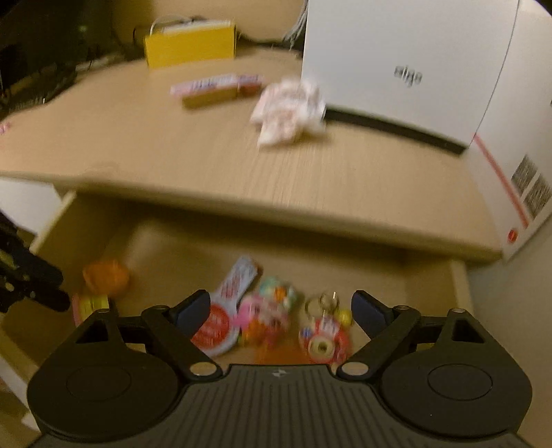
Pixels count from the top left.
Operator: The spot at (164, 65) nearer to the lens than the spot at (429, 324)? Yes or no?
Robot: No.
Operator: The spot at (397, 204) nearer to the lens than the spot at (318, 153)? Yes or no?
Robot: Yes.
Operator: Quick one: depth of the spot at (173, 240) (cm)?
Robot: 29.5
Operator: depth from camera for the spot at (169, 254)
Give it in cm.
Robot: 28.3
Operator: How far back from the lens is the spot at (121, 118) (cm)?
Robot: 25.7
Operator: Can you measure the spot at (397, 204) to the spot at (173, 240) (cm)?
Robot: 24.6
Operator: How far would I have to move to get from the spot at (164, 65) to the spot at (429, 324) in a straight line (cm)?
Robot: 57.8
